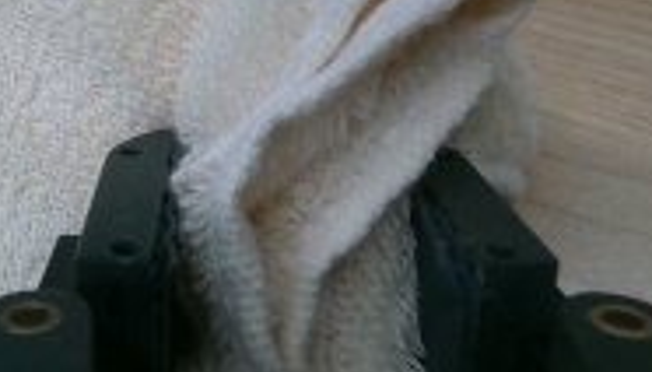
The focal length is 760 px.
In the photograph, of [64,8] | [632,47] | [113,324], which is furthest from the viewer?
[632,47]

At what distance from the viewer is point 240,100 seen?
8.8cm

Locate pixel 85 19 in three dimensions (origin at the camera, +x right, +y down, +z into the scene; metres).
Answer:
(-0.032, -0.022, 0.096)

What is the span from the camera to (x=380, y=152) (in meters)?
0.087

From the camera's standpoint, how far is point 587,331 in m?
0.070

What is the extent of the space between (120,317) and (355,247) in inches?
1.06

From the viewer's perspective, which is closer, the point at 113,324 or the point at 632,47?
the point at 113,324

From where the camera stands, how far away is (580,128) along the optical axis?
120mm

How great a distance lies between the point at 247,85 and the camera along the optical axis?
88 mm

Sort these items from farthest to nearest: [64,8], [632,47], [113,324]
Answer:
[632,47] → [64,8] → [113,324]

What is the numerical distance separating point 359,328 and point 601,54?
6.5 centimetres

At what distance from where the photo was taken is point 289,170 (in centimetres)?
8.5

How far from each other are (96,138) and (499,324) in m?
0.053

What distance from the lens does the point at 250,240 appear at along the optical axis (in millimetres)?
82

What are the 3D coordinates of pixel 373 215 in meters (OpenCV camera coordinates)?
(0.005, 0.003, 0.086)

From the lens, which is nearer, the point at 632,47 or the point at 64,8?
the point at 64,8

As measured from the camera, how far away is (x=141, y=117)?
9.4 cm

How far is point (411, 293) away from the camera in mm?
88

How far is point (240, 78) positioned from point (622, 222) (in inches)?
2.35

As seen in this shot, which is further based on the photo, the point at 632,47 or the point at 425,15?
the point at 632,47

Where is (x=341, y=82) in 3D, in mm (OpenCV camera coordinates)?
(1, -11, 83)
